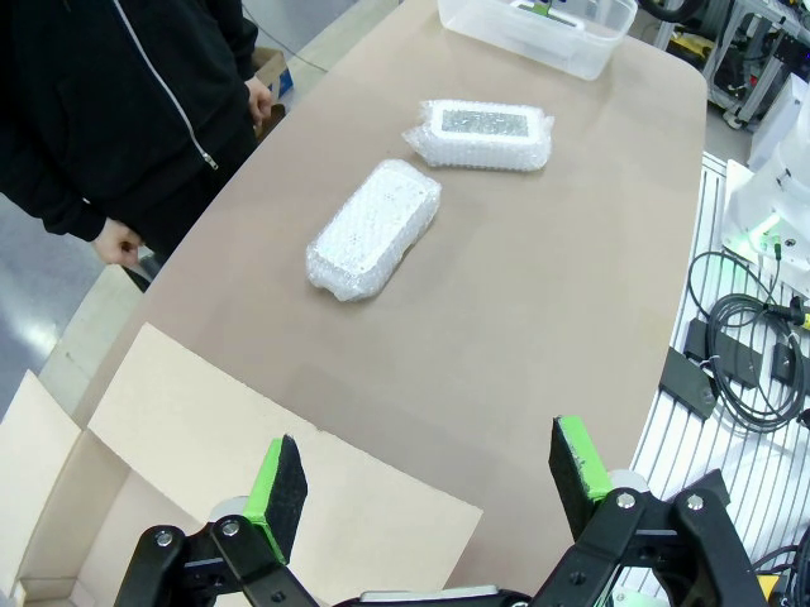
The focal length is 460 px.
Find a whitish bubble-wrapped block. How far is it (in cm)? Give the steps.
Pixel: (352, 258)
Edges: (342, 209), (403, 254)
Span in pixels = sqrt((403 - 342)^2 + (254 - 209)^2) = 76 px
Real span ≈ 8.4 cm
Depth = focal length * real span / span in pixels = 460 * 8.4 / 76 = 50.8 cm
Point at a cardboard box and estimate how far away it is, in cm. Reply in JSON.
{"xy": [175, 441], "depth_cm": 34.3}
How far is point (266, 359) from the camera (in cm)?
48.3
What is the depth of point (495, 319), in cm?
49.0
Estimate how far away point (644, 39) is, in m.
1.945
